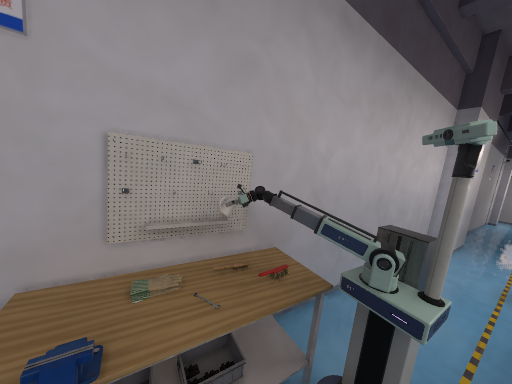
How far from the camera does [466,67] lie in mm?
3613

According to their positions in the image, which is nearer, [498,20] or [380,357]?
[380,357]

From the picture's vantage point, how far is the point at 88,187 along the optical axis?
1008 mm

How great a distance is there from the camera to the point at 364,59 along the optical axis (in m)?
2.046

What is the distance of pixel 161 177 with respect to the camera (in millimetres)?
1164

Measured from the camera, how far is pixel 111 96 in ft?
3.263

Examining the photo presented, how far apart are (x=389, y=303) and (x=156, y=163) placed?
135.1 centimetres

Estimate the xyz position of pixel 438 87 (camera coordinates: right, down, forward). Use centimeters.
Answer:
(309.3, -177.1, 322.0)

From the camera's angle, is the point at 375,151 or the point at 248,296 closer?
the point at 248,296

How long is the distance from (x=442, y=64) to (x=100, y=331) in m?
5.159

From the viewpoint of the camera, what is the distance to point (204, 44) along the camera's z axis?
46.75 inches

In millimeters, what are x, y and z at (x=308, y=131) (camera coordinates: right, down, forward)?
(495, -570, 1790)

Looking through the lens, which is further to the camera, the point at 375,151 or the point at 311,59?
the point at 375,151

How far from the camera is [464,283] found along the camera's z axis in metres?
3.165

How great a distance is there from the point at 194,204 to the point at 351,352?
1.342 metres

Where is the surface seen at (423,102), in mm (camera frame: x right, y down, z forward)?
(2653, -1418, 3009)

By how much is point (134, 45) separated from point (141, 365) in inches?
57.10

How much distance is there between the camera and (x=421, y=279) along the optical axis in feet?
2.966

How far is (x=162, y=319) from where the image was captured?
856 mm

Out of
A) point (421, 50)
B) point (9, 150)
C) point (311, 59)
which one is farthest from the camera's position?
point (421, 50)

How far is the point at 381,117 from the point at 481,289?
3262 millimetres

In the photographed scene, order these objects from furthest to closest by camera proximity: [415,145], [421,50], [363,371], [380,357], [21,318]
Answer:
[415,145] > [421,50] > [363,371] > [380,357] > [21,318]

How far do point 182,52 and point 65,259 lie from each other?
132.6 cm
